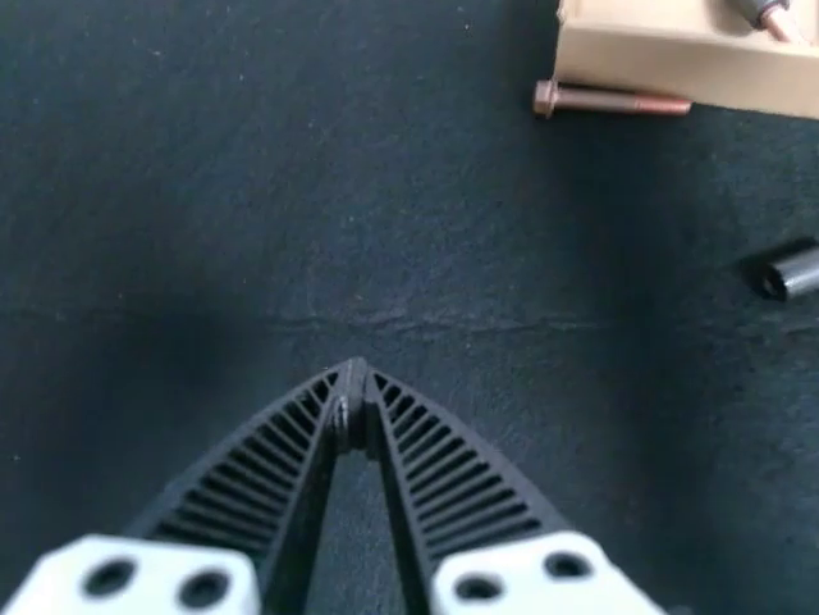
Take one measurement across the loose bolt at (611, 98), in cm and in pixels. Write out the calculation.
Physical size ≈ 7.0 cm
Edges: (532, 98), (677, 98)
Size in the image = 677 − 532 = 145 px
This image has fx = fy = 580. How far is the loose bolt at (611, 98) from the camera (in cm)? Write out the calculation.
Depth = focal length × physical size / size in the image = 580 × 7.0 / 145 = 28.0 cm
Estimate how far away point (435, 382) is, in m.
0.253
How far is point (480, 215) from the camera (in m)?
0.278
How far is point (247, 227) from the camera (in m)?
0.281
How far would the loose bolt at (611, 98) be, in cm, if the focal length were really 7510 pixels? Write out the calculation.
Depth = focal length × physical size / size in the image = 7510 × 7.0 / 145 = 362.6 cm
